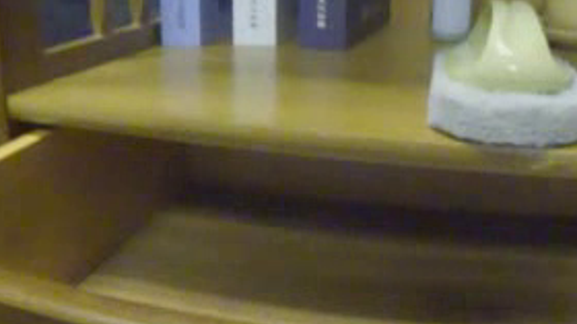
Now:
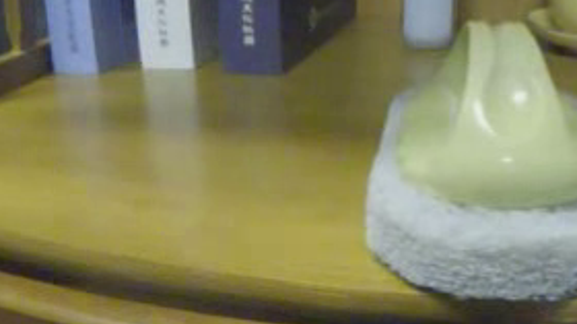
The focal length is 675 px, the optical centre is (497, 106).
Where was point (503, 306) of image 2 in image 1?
[511, 149]
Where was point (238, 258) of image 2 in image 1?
[348, 130]
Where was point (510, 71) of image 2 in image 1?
[517, 21]
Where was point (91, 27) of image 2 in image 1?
[198, 9]
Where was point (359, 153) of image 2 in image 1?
[414, 89]
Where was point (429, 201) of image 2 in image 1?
[470, 88]
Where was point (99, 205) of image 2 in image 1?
[243, 108]
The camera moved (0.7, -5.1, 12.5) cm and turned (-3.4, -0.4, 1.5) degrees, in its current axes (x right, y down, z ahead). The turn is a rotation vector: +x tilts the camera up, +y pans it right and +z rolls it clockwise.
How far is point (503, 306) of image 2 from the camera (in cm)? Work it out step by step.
Same point in image 1: (511, 149)
Lens distortion: too large to triangulate
Depth ≈ 15.9 cm
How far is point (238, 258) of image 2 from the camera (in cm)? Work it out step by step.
Same point in image 1: (348, 130)
Lens distortion: too large to triangulate
Depth ≈ 17.0 cm
